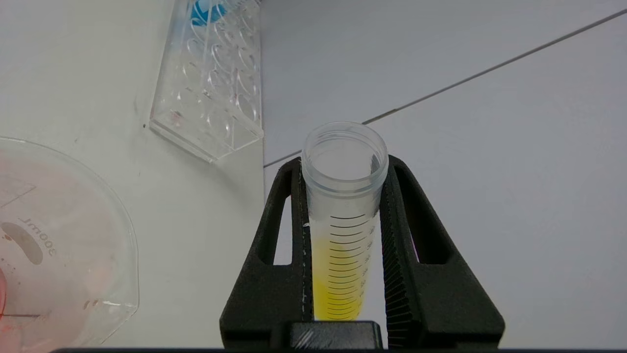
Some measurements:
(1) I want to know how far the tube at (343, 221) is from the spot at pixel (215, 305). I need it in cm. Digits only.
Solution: 23.2
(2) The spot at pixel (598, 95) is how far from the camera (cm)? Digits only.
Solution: 26.7
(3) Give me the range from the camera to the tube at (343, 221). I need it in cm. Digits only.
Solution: 11.6
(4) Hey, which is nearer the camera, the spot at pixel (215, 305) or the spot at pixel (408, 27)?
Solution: spot at pixel (215, 305)
